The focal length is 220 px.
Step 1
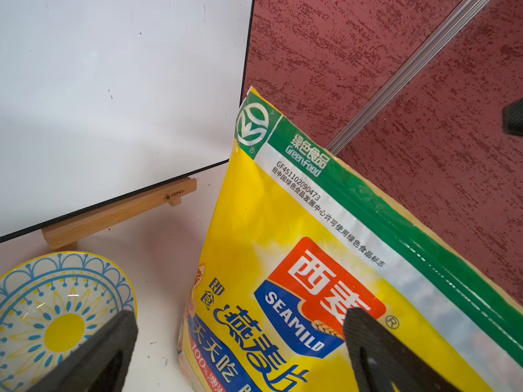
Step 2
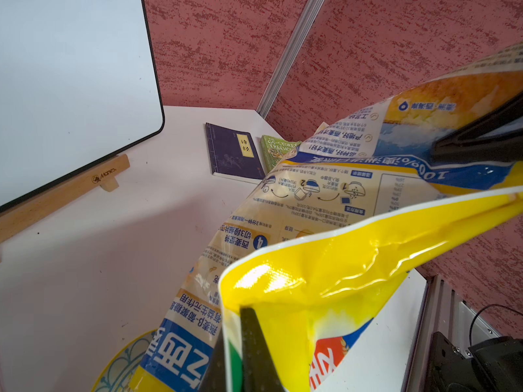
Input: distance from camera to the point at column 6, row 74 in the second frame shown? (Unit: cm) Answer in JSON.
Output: {"estimate_cm": 18.0}
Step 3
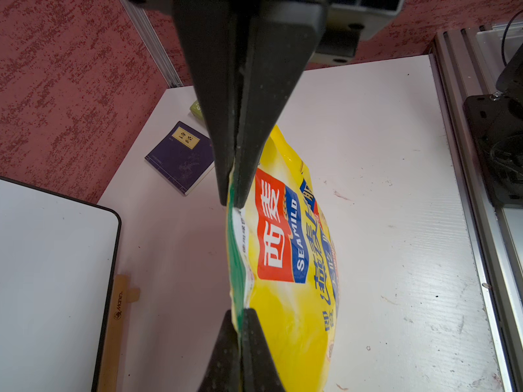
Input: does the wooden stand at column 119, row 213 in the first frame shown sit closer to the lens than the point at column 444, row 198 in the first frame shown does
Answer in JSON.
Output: {"estimate": true}
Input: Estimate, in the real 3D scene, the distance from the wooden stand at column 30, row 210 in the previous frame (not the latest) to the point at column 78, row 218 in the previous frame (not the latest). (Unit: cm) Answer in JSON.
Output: {"estimate_cm": 7.3}
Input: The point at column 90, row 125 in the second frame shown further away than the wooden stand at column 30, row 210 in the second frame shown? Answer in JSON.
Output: {"estimate": true}
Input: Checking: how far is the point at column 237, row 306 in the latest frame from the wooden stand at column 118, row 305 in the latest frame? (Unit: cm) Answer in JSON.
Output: {"estimate_cm": 32.1}
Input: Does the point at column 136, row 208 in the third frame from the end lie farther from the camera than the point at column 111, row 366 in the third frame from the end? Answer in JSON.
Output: {"estimate": true}
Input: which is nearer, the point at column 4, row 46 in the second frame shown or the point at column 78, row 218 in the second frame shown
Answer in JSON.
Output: {"estimate": "point at column 4, row 46 in the second frame shown"}
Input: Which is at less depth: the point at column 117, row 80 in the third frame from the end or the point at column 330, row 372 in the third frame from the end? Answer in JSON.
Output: {"estimate": "point at column 330, row 372 in the third frame from the end"}
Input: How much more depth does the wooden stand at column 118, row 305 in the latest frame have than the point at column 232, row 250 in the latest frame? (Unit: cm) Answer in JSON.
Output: {"estimate_cm": 20.7}
